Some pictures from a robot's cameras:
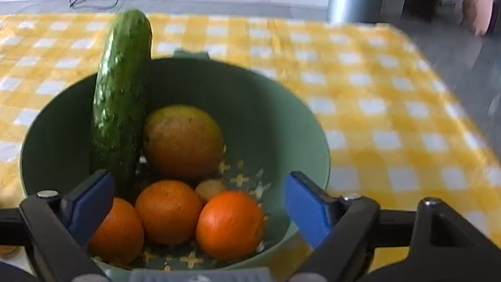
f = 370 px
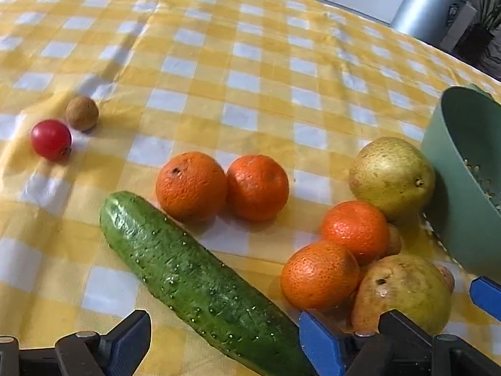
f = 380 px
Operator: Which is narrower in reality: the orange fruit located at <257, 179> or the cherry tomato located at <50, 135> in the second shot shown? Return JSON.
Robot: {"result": "cherry tomato"}
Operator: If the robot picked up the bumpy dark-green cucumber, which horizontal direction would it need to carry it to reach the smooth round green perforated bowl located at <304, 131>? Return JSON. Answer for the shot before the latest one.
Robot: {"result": "right"}
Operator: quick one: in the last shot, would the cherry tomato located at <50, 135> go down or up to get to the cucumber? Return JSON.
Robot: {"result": "down"}
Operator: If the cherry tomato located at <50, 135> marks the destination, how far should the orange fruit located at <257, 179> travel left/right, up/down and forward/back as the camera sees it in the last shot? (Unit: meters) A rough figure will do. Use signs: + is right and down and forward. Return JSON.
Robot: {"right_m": -0.14, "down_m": -0.03, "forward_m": 0.00}
